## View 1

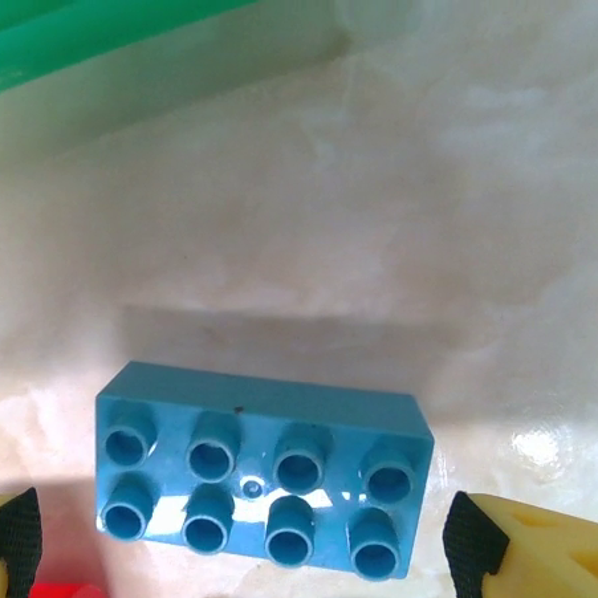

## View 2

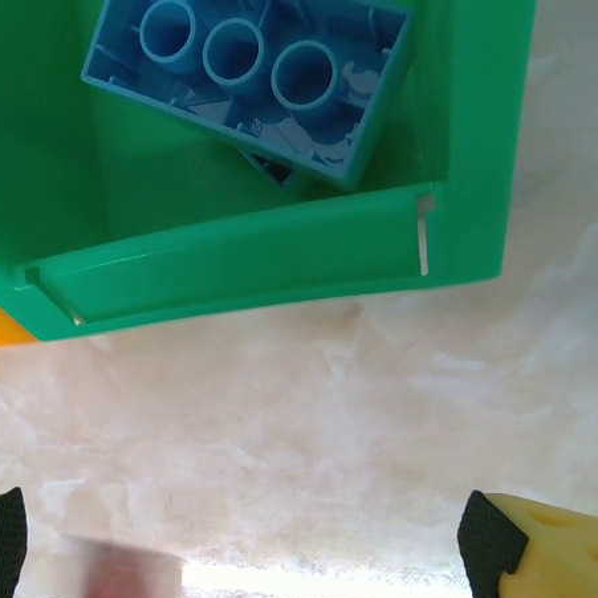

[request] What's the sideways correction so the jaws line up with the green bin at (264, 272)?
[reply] Right 0.6 cm
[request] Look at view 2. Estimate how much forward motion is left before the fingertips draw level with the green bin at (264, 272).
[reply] 4.3 cm
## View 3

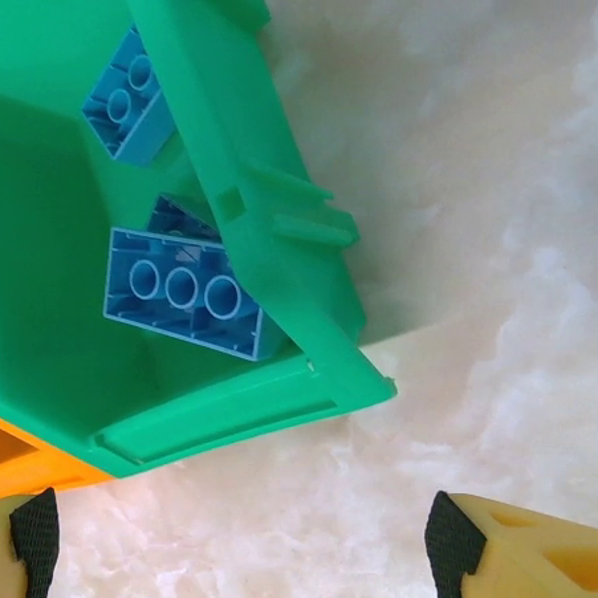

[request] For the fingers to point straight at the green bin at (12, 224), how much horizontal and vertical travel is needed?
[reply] Left 8.8 cm, up 1.9 cm
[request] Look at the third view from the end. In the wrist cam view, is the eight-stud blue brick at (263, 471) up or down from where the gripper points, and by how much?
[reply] Up 0.4 cm
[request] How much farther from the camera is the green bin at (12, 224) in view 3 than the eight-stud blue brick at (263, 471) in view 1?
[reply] 10.4 cm
